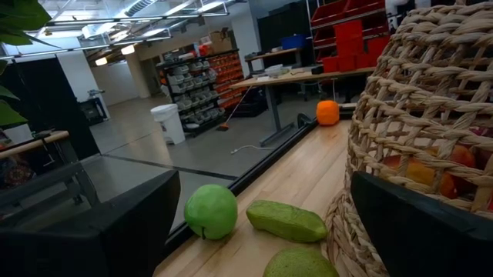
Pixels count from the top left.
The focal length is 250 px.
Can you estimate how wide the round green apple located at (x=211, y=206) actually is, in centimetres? 7.8 cm
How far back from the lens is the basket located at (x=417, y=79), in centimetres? 18.1 cm
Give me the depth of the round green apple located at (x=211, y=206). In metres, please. 0.357 m
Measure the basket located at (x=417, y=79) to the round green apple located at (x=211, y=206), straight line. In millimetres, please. 286 mm
